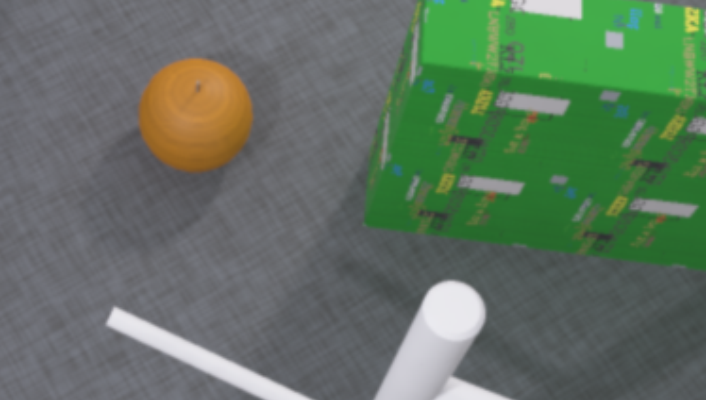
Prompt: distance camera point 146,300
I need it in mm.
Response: 884 mm

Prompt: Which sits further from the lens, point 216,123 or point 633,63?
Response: point 216,123

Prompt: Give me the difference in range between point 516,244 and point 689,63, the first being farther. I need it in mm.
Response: 171 mm

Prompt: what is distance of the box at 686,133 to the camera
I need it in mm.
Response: 781 mm

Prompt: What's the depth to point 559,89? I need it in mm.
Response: 750 mm

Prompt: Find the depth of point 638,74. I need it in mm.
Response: 750 mm

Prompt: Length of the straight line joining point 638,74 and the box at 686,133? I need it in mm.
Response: 51 mm

